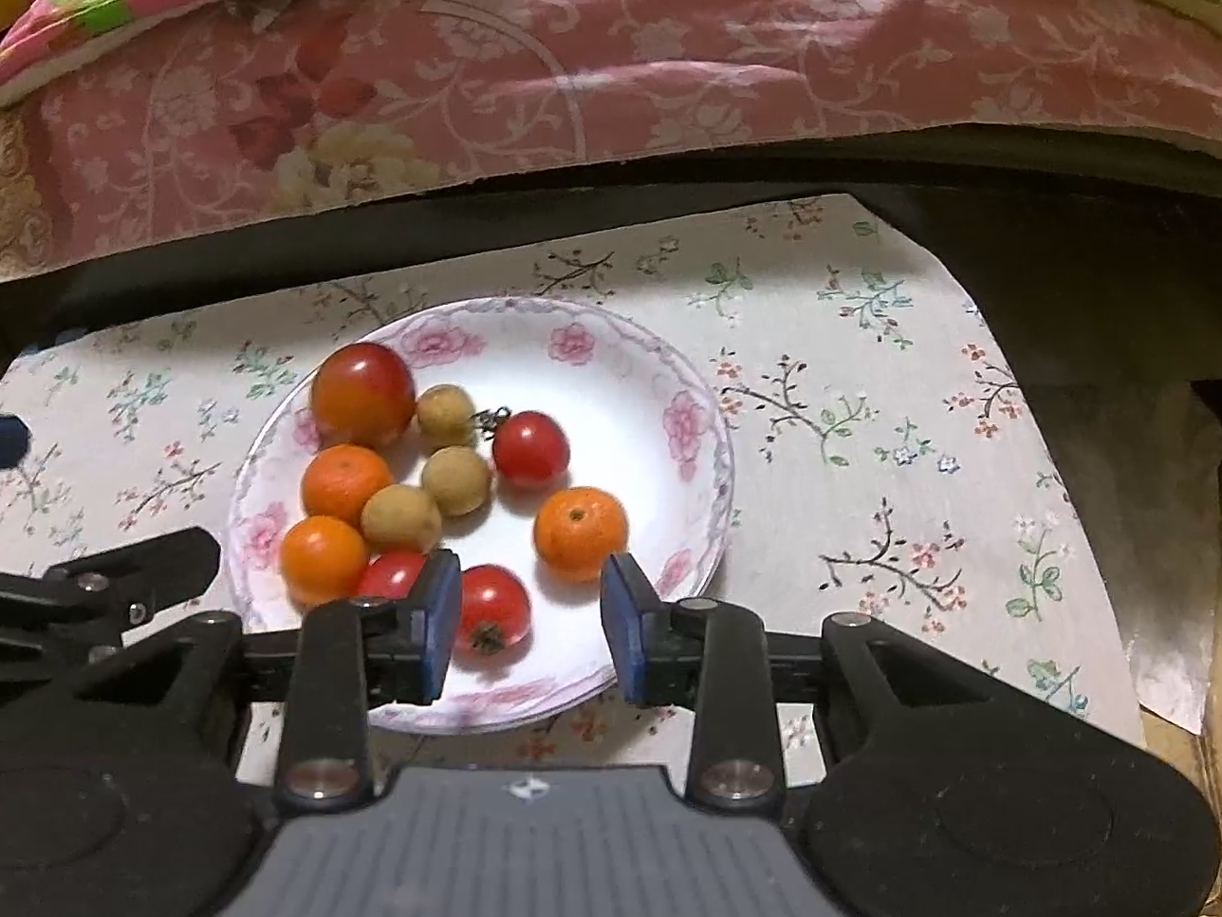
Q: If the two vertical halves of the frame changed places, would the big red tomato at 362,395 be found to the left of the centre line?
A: no
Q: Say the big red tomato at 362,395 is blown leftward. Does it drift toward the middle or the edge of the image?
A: the edge
